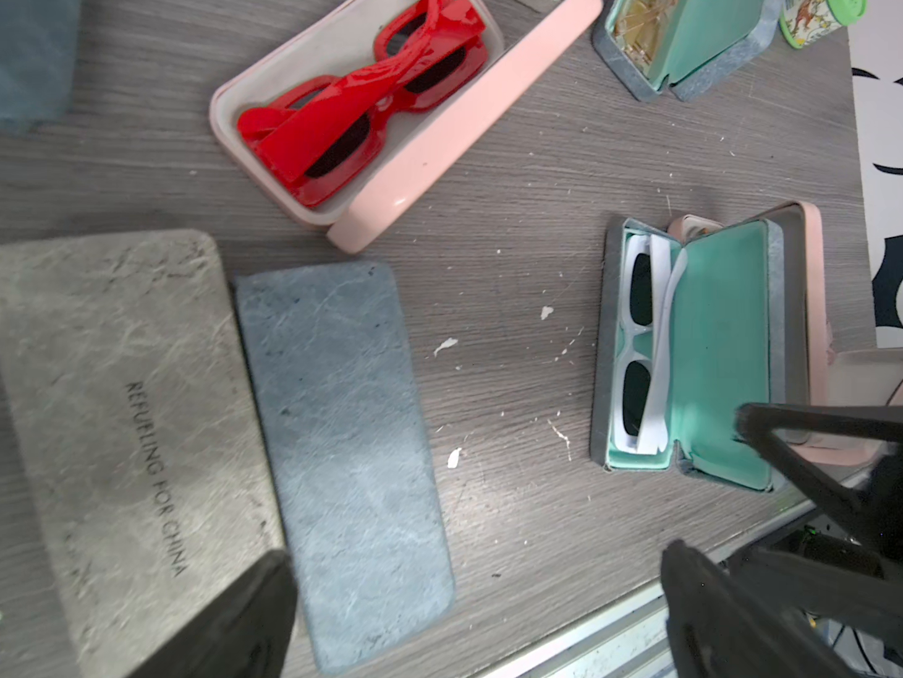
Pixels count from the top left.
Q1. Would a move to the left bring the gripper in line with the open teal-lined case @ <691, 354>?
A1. No.

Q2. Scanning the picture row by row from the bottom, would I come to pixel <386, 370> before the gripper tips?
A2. No.

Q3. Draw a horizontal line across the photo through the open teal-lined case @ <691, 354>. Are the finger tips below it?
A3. Yes.

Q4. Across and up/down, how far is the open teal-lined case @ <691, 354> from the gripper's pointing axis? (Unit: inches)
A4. right 6.2, down 2.2

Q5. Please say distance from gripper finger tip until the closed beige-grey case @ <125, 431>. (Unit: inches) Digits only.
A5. 4.9

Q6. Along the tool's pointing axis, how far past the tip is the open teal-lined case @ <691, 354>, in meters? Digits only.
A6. 0.199

